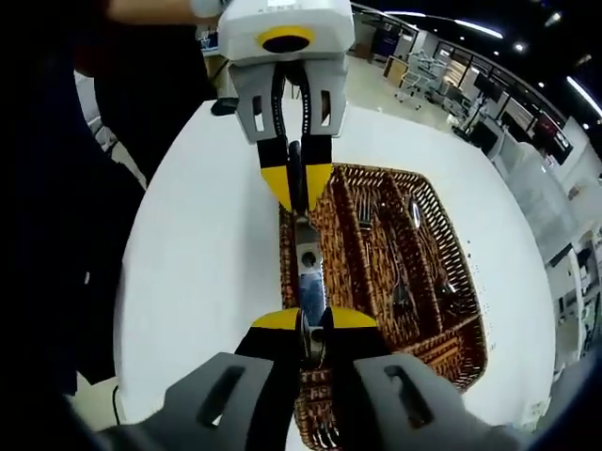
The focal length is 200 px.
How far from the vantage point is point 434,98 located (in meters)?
3.40

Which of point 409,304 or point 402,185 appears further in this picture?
point 402,185

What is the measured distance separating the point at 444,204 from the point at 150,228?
1.787ft

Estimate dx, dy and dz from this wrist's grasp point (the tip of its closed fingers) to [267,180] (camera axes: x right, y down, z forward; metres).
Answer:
(-0.048, -0.087, 0.032)

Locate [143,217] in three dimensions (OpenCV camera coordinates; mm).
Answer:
(-268, -2, 232)

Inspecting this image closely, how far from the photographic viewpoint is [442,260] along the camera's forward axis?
0.878 ft

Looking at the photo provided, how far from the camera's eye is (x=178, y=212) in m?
0.25

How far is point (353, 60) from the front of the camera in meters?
4.51

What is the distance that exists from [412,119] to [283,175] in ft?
10.60

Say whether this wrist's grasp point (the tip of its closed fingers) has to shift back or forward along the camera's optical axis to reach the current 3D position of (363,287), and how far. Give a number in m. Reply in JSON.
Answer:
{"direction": "forward", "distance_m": 0.073}

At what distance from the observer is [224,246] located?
24.1 centimetres

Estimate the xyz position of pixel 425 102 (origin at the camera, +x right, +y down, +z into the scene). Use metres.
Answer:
(2.630, -2.693, 3.470)

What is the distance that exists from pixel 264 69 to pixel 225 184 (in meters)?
0.23

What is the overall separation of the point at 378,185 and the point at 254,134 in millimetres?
246

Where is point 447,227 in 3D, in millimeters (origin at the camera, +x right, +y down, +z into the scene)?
(215, 14, 263)

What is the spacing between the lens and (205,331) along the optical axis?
0.18 m

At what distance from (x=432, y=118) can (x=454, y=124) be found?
86.6cm

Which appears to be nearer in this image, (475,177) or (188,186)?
(188,186)

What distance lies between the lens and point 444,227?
270 millimetres

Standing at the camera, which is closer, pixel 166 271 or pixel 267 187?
pixel 166 271

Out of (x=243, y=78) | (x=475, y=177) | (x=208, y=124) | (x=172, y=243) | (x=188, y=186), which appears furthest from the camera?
(x=475, y=177)

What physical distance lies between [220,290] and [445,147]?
0.72m

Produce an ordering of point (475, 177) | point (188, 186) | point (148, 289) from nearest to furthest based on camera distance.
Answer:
1. point (148, 289)
2. point (188, 186)
3. point (475, 177)

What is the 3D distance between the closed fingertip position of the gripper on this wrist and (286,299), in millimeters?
80

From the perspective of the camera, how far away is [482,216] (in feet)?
1.21

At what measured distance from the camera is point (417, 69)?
2893 mm

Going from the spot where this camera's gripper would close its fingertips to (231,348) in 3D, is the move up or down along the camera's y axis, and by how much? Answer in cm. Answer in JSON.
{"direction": "down", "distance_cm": 8.8}
